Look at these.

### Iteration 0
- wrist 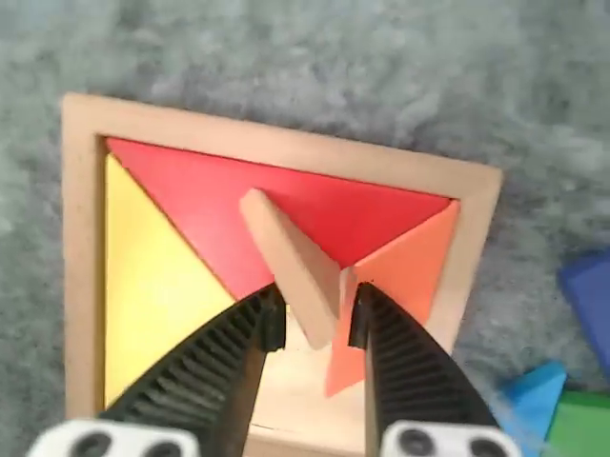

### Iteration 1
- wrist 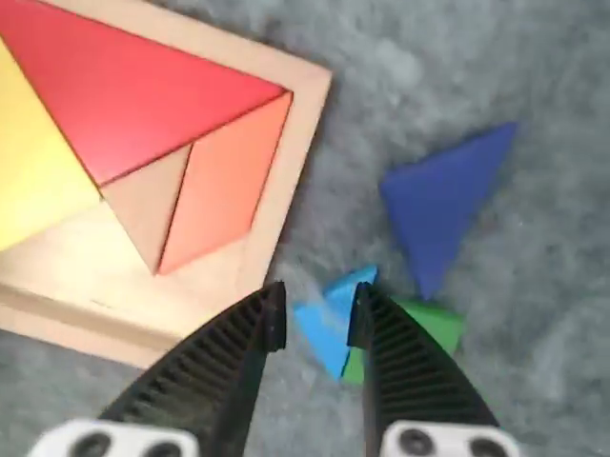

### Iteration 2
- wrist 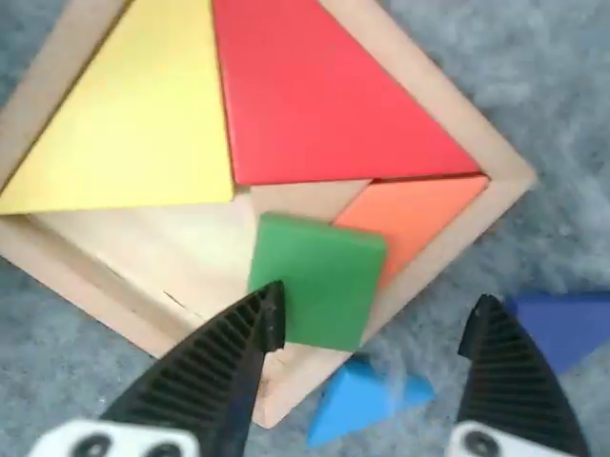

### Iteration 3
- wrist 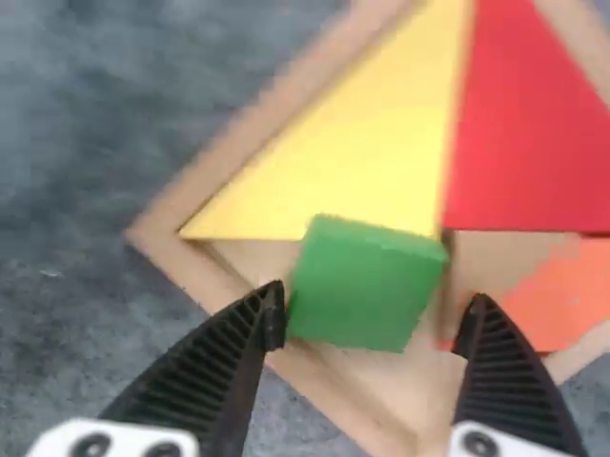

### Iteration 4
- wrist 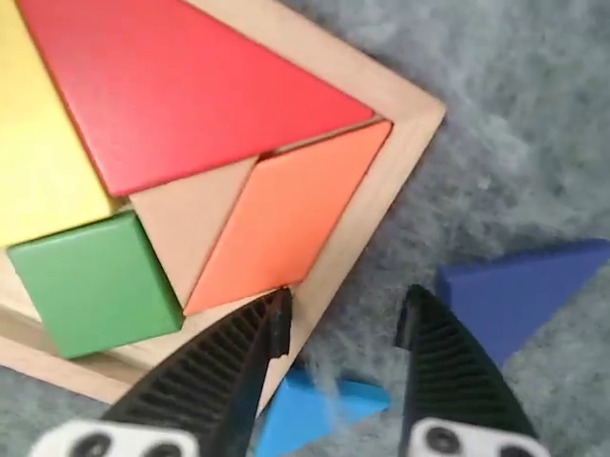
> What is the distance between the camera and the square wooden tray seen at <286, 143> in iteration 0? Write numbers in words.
twelve centimetres
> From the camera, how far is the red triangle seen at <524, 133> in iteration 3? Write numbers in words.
eleven centimetres
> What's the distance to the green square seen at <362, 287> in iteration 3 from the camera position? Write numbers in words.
twelve centimetres
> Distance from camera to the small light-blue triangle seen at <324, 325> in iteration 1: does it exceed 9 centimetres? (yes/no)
yes
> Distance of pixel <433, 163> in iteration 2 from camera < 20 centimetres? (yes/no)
yes
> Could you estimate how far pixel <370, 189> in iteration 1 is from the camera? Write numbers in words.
fifteen centimetres
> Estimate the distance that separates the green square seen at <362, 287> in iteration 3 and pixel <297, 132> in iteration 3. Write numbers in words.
four centimetres
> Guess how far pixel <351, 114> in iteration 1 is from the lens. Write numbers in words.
fourteen centimetres
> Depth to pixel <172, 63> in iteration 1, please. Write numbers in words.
thirteen centimetres
